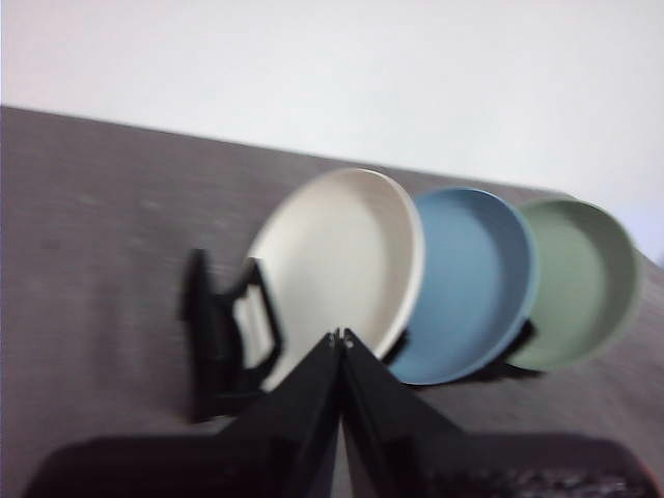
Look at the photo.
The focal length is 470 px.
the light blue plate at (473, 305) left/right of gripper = Right
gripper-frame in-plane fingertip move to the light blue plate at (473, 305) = Right 12.3 centimetres, down 12.8 centimetres
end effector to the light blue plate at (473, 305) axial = 27.4 centimetres
